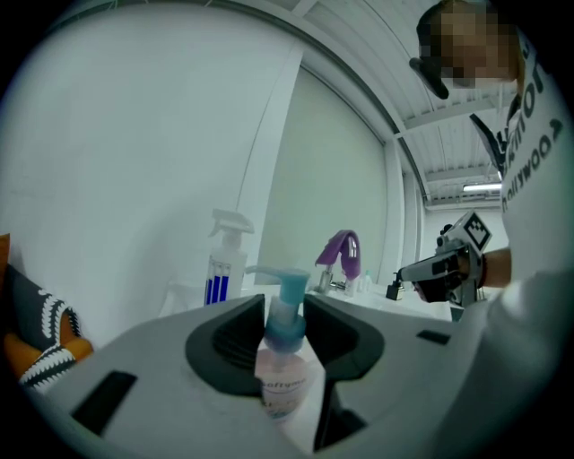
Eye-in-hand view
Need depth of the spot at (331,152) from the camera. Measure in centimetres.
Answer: 87.4 centimetres
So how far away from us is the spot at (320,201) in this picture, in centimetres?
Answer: 80.6 centimetres
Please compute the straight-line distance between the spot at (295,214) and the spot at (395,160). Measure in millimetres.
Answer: 1757 millimetres
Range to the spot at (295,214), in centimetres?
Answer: 70.9 centimetres
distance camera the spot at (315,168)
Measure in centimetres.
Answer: 78.8 centimetres
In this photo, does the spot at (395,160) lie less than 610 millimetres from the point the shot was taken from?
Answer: no
